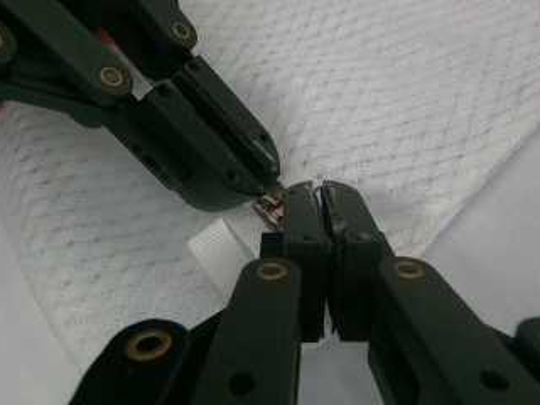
What is the distance between the camera and the spot at pixel column 537, row 286 in cm? Round it.
9

Of the spot at pixel column 130, row 299 and the spot at pixel column 232, row 32, which is a longer way from the camera?
spot at pixel column 232, row 32

Let me know the depth of the spot at pixel column 41, row 37. Give it in cm. Round it.
8

Estimate the camera's range to the spot at pixel column 137, row 257. Give it in cm. Round it.
13

i need the depth for the spot at pixel column 183, row 240
Give it in cm. Round it.
12

What's the distance from my viewpoint to the spot at pixel column 274, row 176 in cm? Round it.
11

What's the 3D distance the spot at pixel column 274, row 176 to the spot at pixel column 41, row 37 in cm? Round it.
6

